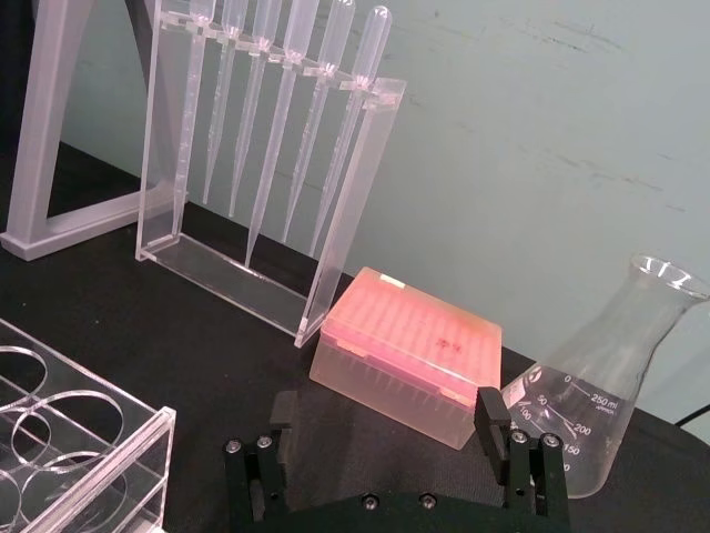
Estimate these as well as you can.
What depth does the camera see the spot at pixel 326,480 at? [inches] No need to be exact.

roughly 10 in

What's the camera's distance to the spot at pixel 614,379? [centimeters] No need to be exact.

roughly 25 cm

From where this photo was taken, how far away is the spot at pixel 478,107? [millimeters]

roughly 603 mm

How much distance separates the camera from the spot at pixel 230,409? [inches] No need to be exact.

roughly 10 in

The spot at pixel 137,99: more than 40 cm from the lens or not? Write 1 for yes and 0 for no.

1

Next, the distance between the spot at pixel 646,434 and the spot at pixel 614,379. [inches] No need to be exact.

roughly 6 in

